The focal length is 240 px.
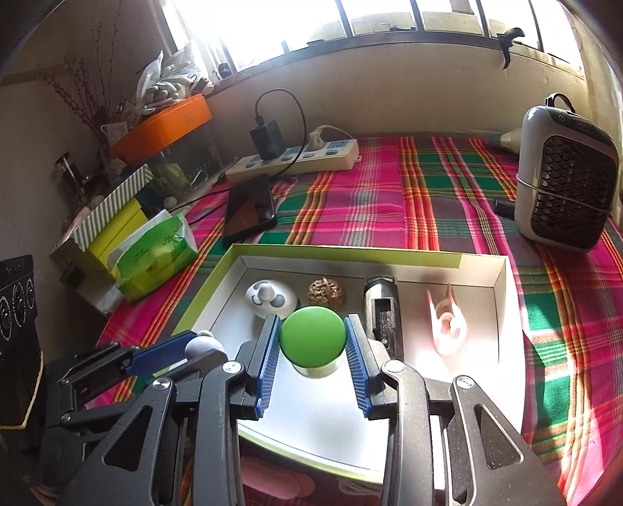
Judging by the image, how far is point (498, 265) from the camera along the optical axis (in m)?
0.134

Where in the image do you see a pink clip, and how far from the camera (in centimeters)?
(447, 323), 13.6 centimeters

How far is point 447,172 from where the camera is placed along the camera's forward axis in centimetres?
28.1

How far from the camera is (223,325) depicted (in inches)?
8.11

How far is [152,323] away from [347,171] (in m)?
0.343

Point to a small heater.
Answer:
(564, 175)

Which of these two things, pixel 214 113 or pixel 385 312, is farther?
pixel 214 113

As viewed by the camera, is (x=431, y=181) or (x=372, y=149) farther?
(x=372, y=149)

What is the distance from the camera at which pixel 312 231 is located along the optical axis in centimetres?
26.3

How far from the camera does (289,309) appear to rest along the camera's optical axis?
0.610 ft

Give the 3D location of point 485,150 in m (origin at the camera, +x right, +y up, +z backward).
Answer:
(0.304, 0.192, -0.299)

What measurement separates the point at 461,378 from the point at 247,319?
0.176m

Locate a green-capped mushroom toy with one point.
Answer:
[312,342]

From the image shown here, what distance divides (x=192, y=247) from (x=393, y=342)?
0.877 ft

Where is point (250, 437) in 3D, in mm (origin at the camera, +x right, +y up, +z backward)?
(-32, -95, -101)

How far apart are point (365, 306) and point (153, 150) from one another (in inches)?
19.68

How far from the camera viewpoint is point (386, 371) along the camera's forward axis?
0.075 meters

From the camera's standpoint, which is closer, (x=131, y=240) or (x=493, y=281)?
(x=493, y=281)

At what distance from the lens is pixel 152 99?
325 mm

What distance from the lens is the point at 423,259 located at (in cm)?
15.9
